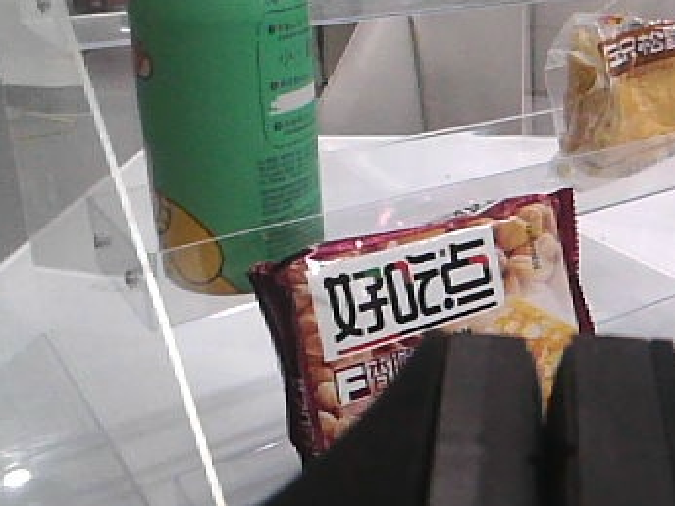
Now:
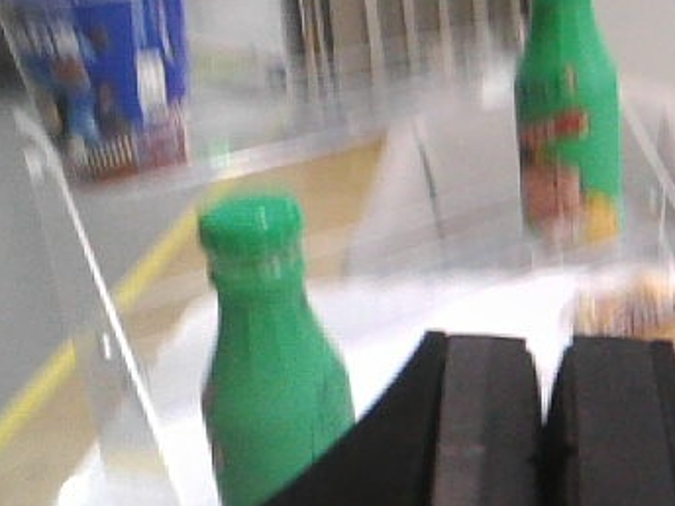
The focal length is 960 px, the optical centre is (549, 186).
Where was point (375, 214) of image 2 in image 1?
[353, 69]
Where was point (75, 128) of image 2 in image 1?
out of view
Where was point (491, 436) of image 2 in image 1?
on the gripper
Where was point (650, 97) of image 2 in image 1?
out of view
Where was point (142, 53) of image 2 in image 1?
out of view
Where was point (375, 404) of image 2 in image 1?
on the gripper
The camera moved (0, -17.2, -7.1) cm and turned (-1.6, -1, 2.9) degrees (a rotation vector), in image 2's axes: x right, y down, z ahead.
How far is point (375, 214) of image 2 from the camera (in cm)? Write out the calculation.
Match in image 1: (353, 69)
Lens distortion: small
Without the rotation = (353, 69) rotated by (1.6, 1, -2.9) degrees = (363, 52)
Parallax in y = 52 − 214 = -162 px
Pixels from centre = 52 − 186 = -134 px
Depth = (focal length × move down − pixels from centre × move ahead) ÷ parallax = (960 × (-17.2) − (-134) × (-7.1)) ÷ (-162) = (-16512 − 951.4) ÷ (-162) = -17463.4 ÷ (-162) = 107.8 cm
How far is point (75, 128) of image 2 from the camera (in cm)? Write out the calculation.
Match in image 1: out of view, so can't triangulate
Depth by eye ≈ 48.9 cm
